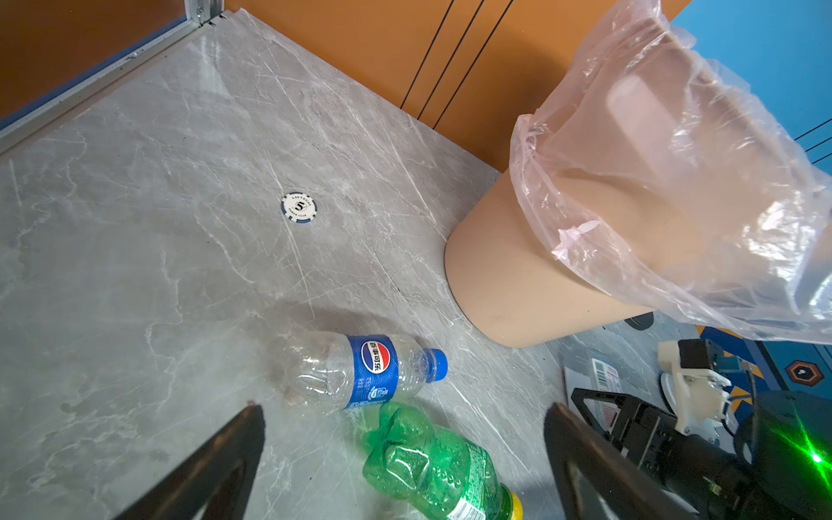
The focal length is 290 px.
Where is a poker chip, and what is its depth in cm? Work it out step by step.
Pixel: (299, 206)
Endpoints: (281, 207), (316, 207)
Size in the image = 316 − 281 = 35 px
Physical size ≈ 3.8 cm
Depth = focal length × physical size ÷ size in the image = 290 × 3.8 ÷ 35 = 31.5 cm
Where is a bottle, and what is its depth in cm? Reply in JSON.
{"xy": [342, 372], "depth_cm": 22.0}
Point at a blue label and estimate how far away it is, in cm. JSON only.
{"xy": [374, 356], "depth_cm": 24.0}
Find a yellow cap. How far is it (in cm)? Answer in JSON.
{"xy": [515, 501], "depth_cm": 26.6}
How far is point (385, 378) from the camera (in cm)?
23.9
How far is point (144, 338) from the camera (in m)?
0.225
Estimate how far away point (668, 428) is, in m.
0.284
